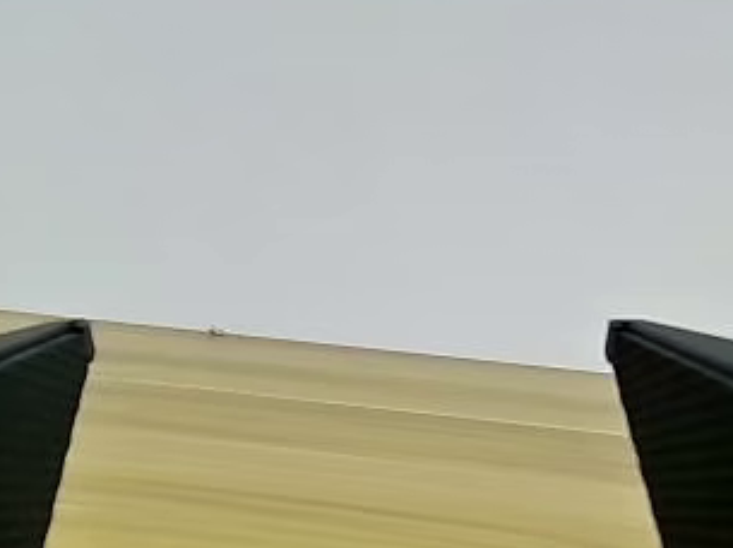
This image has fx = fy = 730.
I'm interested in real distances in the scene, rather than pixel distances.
The straight-line distance between the spot at pixel (698, 241) and the spot at pixel (205, 479) is 47cm.
The straight-line distance between the spot at pixel (54, 448) and the spot at pixel (352, 527) is 29cm.
Weighing the spot at pixel (54, 448) against the spot at pixel (426, 409) for camera distance, the nearer is the spot at pixel (54, 448).
Seen from the camera, the spot at pixel (56, 56) lies at a depth of 64cm.
The range from the camera to the spot at pixel (205, 479) is 39cm.
Checking the spot at pixel (546, 18) against the spot at pixel (352, 527), the farther from the camera turns out to be the spot at pixel (546, 18).
As the crow flies, the spot at pixel (426, 409) to the spot at pixel (546, 18) is 33cm.
